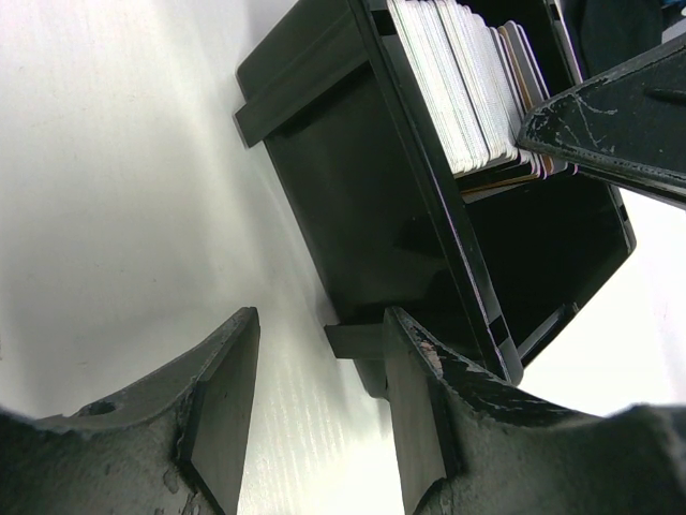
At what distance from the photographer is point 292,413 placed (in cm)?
17.2

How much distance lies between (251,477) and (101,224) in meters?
0.098

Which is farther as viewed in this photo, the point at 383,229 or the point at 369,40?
the point at 383,229

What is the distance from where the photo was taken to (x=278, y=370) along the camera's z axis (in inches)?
6.72

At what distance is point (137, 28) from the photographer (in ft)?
0.517

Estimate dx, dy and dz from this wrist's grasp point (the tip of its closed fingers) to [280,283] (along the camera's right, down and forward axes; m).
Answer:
(-0.017, -0.009, 0.029)

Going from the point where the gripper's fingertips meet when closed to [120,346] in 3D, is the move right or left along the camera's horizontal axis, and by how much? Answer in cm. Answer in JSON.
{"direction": "left", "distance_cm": 6.1}

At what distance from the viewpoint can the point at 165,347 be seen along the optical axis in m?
0.147

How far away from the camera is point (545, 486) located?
0.157 feet

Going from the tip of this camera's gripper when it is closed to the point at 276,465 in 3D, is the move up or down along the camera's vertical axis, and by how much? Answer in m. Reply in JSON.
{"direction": "down", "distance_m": 0.055}

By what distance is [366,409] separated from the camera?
194 mm

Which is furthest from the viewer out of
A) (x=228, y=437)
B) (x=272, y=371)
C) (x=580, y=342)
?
(x=580, y=342)

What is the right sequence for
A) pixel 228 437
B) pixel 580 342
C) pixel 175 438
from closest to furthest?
1. pixel 175 438
2. pixel 228 437
3. pixel 580 342

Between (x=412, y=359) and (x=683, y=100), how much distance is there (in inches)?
4.06

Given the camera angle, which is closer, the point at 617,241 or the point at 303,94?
the point at 303,94

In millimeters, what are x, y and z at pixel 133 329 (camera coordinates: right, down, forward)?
(-65, 23, 141)

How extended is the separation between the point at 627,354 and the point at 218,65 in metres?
0.356

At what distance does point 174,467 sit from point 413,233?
0.314 ft

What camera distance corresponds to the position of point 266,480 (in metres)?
0.161

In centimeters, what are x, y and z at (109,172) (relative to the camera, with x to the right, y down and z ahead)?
(-7.4, -2.7, 14.4)

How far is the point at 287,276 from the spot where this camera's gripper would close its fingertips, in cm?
3.6

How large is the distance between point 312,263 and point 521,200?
10.4 centimetres

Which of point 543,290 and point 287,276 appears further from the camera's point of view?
point 543,290

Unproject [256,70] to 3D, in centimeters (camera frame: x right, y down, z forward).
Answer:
(-3.1, -6.7, 16.5)

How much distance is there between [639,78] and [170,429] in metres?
0.147

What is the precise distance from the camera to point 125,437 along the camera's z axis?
49 millimetres

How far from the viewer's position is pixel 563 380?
0.970ft
